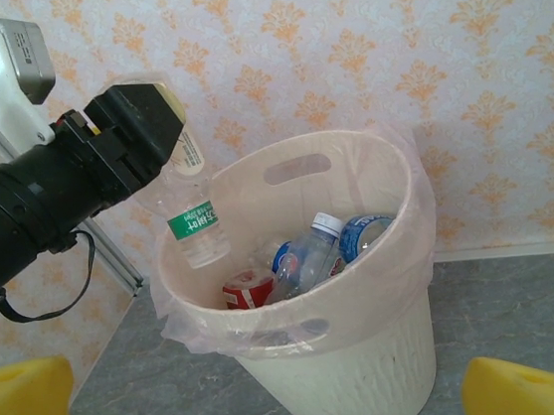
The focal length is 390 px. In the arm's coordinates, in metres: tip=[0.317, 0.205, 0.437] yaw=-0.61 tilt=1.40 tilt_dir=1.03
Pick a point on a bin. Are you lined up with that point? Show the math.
Bin: pixel (363, 362)
Where the gripper would land if it went straight down: below the picture
Offset right in the picture ≈ -0.010 m
Offset up in the picture ≈ 0.155 m
Picture right, in the arm's axes = (cos(yaw), sin(yaw)) = (cos(-0.61), sin(-0.61)) = (0.820, -0.573)
Picture up, in the arm's axes = (-sin(yaw), cos(yaw)) = (0.573, 0.820)
Move = offset right × picture right + offset up × picture up = -0.010 × (0.820, -0.573) + 0.155 × (0.573, 0.820) = (0.081, 0.133) m
Target = tip + move = (0.317, 0.205) + (0.081, 0.133) = (0.398, 0.338) m
Length of the move = √(0.081² + 0.133²) = 0.156 m
Lined up (within 0.02 m)? 0.156 ≥ 0.02, so no
